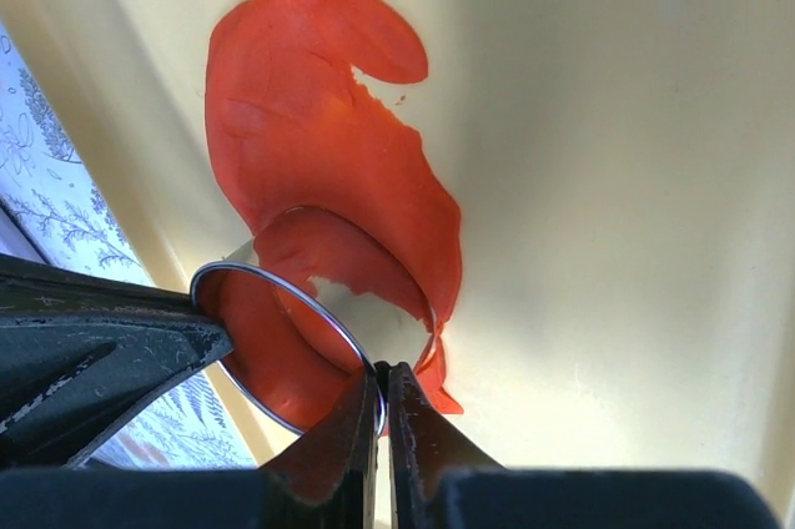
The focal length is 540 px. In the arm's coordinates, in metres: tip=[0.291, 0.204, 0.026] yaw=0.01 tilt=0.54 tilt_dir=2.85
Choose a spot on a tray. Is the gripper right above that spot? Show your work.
Tray: pixel (663, 137)
Going straight down, the gripper lands at: (413, 333)
Gap right in the image: about 0.048 m
Gap up in the image: about 0.068 m
Image right, in the arm's axes = (cos(yaw), sin(yaw)) = (cos(0.01), sin(0.01)) = (1.000, 0.010)
Image up, in the arm's axes = (-sin(yaw), cos(yaw)) = (-0.010, 1.000)
Move = gap right * image right + gap up * image up = 0.048 * (1.000, 0.010) + 0.068 * (-0.010, 1.000) = (0.047, 0.068) m
Goal = tip + move = (0.291, 0.204) + (0.047, 0.068) = (0.338, 0.272) m
Distance to move = sqrt(0.047^2 + 0.068^2) = 0.083 m
Lined up (within 0.02 m)? 0.083 >= 0.02, so no
